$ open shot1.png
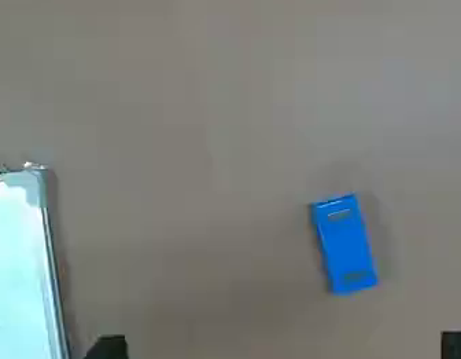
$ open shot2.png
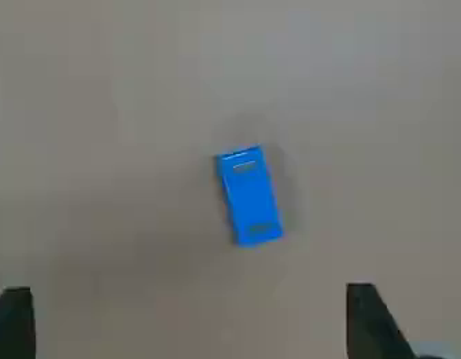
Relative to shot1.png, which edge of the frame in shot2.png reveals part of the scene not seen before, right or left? Right.
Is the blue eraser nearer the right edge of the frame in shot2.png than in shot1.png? No.
